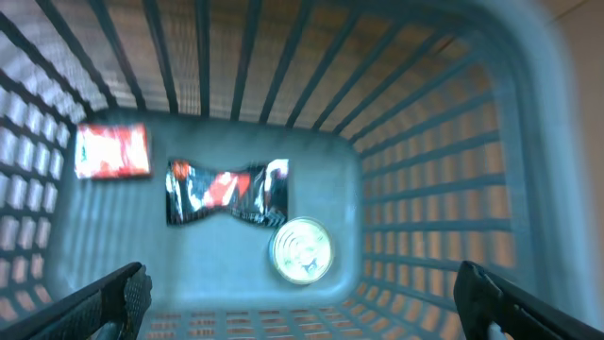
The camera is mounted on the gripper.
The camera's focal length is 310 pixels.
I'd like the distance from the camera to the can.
0.374 meters

